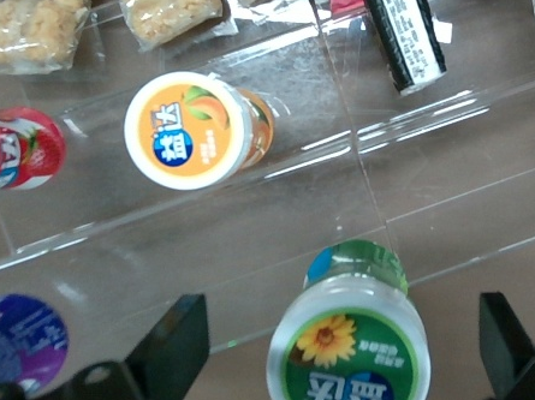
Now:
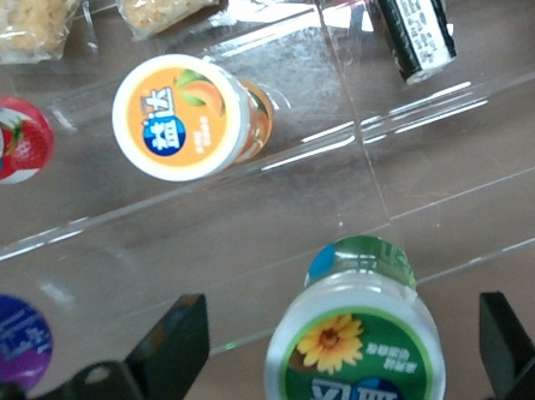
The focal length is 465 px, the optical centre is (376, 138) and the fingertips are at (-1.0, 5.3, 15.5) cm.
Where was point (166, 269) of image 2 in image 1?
[173, 270]
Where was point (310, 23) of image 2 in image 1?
[310, 35]
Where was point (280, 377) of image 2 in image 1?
[281, 372]
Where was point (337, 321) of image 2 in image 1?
[332, 320]
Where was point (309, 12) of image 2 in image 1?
[308, 26]
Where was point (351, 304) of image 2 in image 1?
[345, 305]
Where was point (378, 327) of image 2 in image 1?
[369, 326]
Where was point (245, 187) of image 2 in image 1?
[248, 195]
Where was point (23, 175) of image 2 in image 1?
[37, 182]
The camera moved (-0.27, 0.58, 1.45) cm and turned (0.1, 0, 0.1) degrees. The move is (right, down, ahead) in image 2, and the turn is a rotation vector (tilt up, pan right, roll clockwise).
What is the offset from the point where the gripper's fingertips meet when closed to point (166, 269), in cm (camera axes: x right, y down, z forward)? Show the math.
Match in image 1: (173, 270)
Lens distortion: small
Without the rotation = (173, 270) rotated by (-0.1, 0, -0.1) degrees = (173, 271)
Parallax in x = 173 - 166 = 7 px, too small to triangulate
Estimated depth: about 21.8 cm
Right of the camera: about -10.0 cm
Down from the camera: about 6.2 cm
Offset = (right, down, depth) - fingertips = (-10.0, 6.2, 21.8) - (-1.0, 5.3, 15.5) = (-9.0, 0.9, 6.3) cm
Would closing now pinch that exact spot? no
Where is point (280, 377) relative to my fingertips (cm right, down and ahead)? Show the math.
Match in image 1: (281, 372)
Lens distortion: small
Without the rotation = (281, 372) rotated by (-0.1, 0, -0.1) degrees = (281, 373)
Parallax in y = 373 - 377 = -4 px, too small to triangulate
Estimated depth: about 13.6 cm
Right of the camera = (x - centre x) * depth / focal length = (280 - 376) * 13.6 / 465 = -2.8 cm
Down from the camera = (y - centre y) * depth / focal length = (377 - 138) * 13.6 / 465 = 7.0 cm
Offset = (right, down, depth) - fingertips = (-2.8, 7.0, 13.6) - (-1.0, 5.3, 15.5) = (-1.8, 1.7, -1.9) cm
Would closing now pinch that exact spot? maybe
